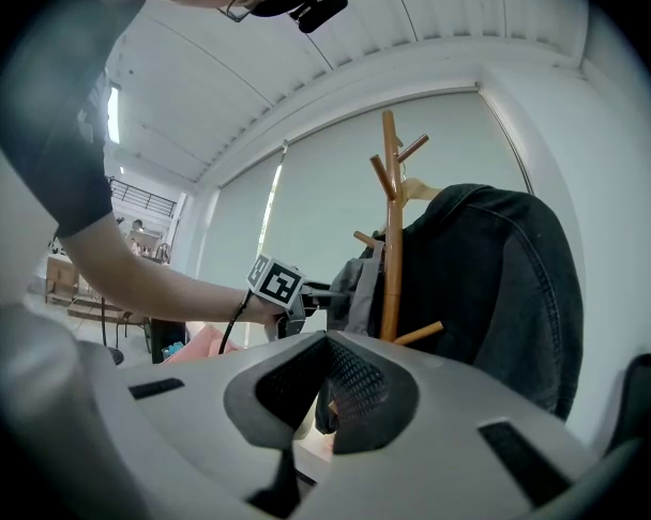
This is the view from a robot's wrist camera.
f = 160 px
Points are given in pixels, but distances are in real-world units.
Straight-line distance, point (301, 266) to point (316, 135): 1.281 meters.
The Euclidean distance from point (347, 277) to point (203, 269) measures 2.773 meters.
Looking through the camera, point (203, 269) is about 2.262 meters away.
The actual distance between point (387, 235) and point (240, 251) is close to 1.664 meters.
Measured from the camera, point (301, 266) is 1.080 meters away.
Along the camera's viewing axis, point (316, 135) is 1.330 meters out.
The distance between the lens and point (347, 277) is 0.351 meters.
Of the two, point (240, 251) and point (302, 247), the farther is point (240, 251).
